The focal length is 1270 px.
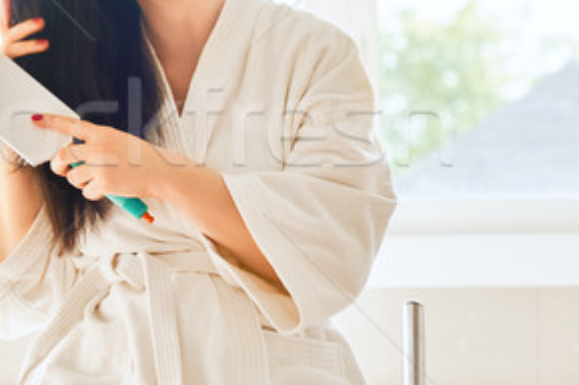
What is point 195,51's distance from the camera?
1.57 metres

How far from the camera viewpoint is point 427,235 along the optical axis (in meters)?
2.26

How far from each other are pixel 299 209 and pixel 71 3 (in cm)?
43

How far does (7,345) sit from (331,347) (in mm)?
938

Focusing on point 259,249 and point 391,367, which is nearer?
point 259,249

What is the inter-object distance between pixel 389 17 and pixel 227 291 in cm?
103

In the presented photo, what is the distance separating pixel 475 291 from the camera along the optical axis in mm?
2191

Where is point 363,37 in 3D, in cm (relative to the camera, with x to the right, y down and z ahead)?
(13, -27, 226)

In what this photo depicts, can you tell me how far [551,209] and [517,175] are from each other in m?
0.08

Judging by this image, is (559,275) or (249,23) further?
(559,275)

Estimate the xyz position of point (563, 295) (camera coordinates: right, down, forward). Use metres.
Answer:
(0.46, 0.17, 2.20)

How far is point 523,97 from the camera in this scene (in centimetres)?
233

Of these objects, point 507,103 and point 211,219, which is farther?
point 507,103

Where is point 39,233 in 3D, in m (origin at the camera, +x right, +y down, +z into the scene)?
(-0.30, 0.05, 1.53)

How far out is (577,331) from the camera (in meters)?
2.20

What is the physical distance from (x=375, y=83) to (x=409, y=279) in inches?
14.1

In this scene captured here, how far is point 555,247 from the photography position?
223cm

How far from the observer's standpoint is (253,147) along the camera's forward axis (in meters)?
1.45

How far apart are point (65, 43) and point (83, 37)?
27mm

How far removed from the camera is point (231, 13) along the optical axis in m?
1.53

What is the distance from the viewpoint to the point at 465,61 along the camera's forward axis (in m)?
2.31
